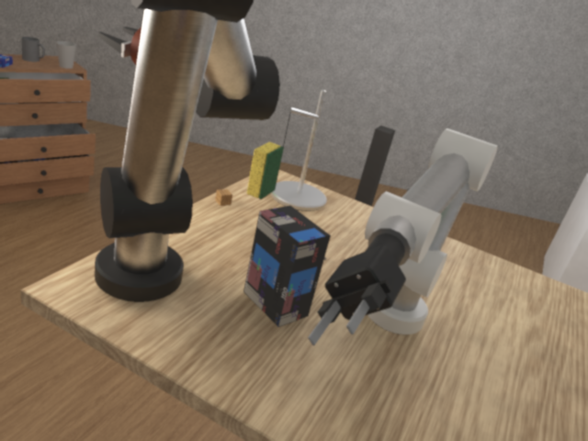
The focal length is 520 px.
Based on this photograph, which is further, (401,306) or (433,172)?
(401,306)

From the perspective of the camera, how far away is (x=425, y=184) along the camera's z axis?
0.790m

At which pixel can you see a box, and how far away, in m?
(285, 264), 0.782 m

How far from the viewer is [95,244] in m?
2.390

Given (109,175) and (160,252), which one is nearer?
(109,175)

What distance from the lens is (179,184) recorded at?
773 millimetres

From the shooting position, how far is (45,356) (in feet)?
5.774

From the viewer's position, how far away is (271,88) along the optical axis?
2.760 ft

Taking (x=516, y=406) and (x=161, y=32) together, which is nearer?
(x=161, y=32)

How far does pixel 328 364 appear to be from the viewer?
77.2cm

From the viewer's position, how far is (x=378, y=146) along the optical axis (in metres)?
2.741

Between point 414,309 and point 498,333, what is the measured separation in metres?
0.179

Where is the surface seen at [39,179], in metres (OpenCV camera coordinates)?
(-1.236, -0.199, 2.511)

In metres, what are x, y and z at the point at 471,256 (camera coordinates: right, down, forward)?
(0.407, 0.083, 1.182)

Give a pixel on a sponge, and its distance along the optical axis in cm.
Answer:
[265, 170], 100.0 cm

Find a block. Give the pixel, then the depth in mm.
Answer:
(223, 197), 1137 mm

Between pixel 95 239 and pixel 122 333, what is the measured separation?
1.828 m

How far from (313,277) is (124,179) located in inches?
12.65

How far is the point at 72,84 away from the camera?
2.464 m

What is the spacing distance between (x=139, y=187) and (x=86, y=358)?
128.5 cm
